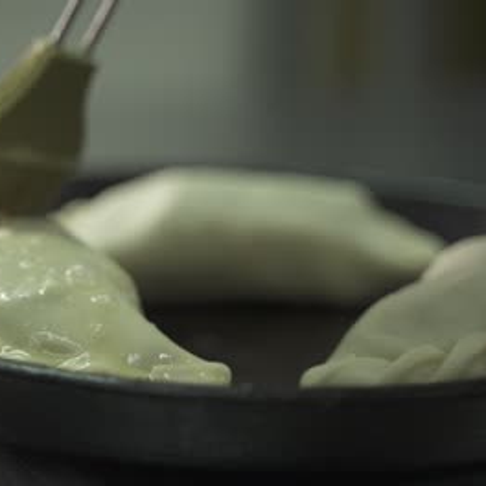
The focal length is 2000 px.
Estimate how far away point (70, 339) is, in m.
0.518
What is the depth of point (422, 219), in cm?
69.2
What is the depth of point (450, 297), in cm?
55.1
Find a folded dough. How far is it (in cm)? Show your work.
Position in the image: (251, 238)
Opposite edges: (56, 216), (439, 249)
Span in the image = √((439 − 56)² + (249 − 216)²) = 384 px
Real span ≈ 12.5 cm
Distance = focal length × real span / span in the image = 2000 × 12.5 / 384 = 65.1 cm
